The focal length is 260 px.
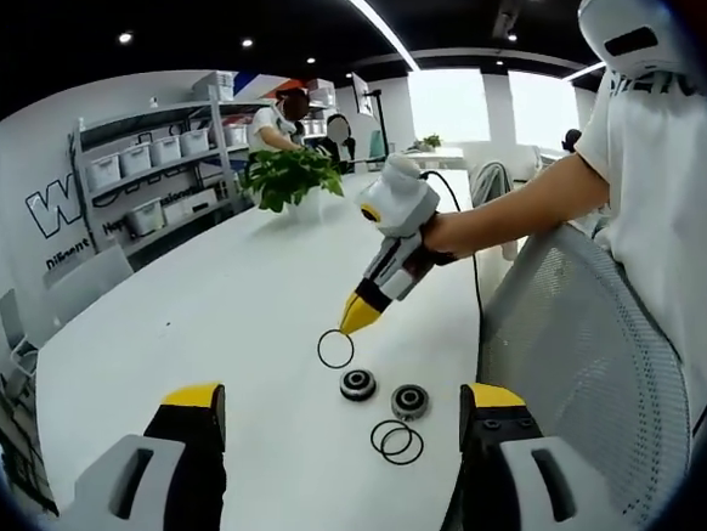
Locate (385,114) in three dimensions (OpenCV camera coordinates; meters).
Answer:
(0.735, -3.464, 5.163)

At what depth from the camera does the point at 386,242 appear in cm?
31.1

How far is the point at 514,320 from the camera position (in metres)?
0.298

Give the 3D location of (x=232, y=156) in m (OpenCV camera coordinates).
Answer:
(-1.485, -1.354, 2.721)

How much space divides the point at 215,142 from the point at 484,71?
5.325 meters

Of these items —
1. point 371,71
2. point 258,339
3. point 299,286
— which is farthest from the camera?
point 371,71

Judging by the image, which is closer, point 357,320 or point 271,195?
point 357,320

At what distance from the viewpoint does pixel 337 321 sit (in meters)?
0.419

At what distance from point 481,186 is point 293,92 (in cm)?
132.5

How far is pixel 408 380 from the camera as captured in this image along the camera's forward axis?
0.966 feet

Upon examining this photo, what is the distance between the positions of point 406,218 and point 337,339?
22.3cm

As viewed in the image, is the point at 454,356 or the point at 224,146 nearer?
the point at 454,356

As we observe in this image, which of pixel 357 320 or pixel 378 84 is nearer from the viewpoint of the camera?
pixel 357 320

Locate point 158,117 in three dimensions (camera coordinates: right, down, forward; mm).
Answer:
(-1792, -1381, 1556)

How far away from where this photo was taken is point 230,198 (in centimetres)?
239.1

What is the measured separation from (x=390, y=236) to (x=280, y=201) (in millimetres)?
692

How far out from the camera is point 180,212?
2051mm

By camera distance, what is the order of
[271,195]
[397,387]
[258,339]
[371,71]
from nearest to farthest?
[397,387] → [258,339] → [271,195] → [371,71]

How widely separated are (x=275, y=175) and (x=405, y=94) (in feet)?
18.055

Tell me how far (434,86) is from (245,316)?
597.1 cm

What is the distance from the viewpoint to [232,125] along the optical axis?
228.3 centimetres

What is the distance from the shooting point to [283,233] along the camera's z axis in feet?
2.853

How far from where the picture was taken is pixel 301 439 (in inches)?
9.28
